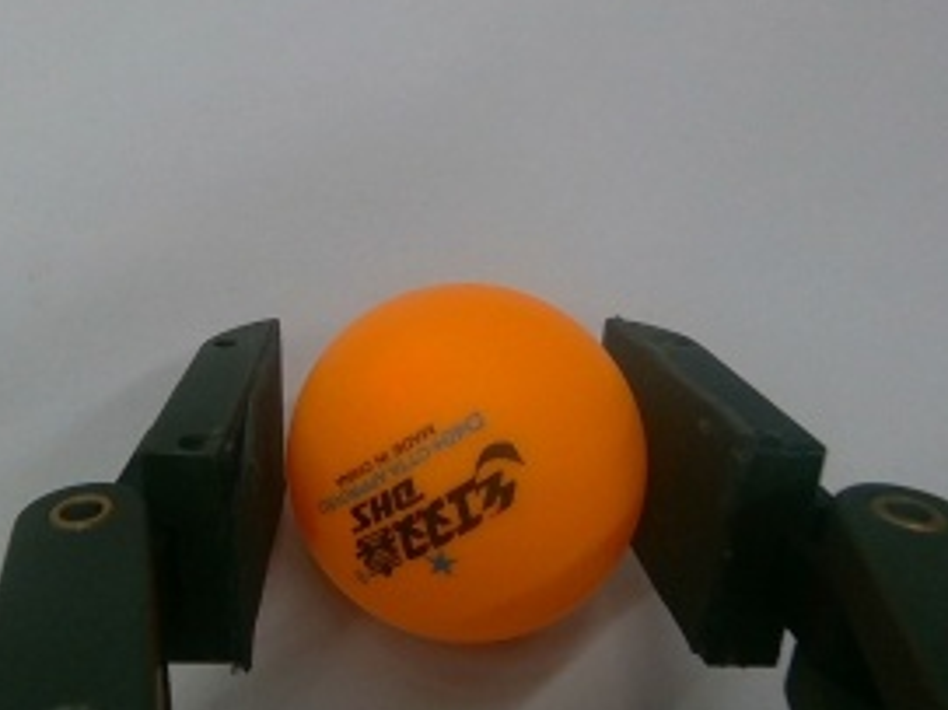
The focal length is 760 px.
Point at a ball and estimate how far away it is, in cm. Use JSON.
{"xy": [463, 442], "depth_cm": 7.0}
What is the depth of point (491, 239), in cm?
12.9
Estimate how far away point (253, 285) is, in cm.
12.5
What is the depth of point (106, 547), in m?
0.063
